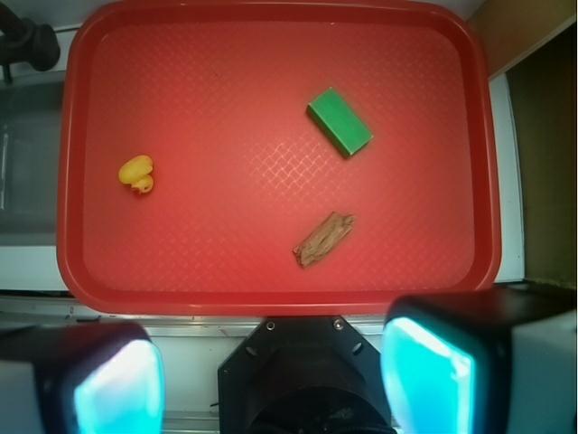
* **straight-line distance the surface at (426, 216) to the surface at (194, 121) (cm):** 25.6
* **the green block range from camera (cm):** 29.3
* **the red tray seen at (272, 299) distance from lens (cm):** 28.1
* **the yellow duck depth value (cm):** 28.0
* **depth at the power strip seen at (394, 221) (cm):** can't see any power strip
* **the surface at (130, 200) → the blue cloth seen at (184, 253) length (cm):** not in this picture
